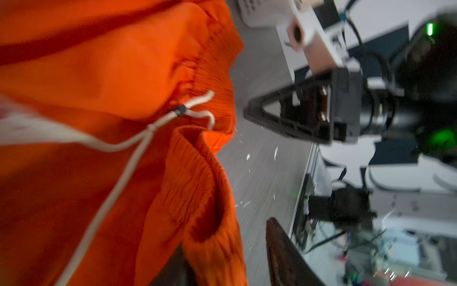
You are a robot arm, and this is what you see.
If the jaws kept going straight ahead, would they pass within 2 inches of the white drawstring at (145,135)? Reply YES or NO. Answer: NO
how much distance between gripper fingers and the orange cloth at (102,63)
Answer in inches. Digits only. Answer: 4.8
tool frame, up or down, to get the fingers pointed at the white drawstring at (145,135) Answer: up
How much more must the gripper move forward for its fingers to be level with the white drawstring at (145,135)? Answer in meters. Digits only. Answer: 0.062
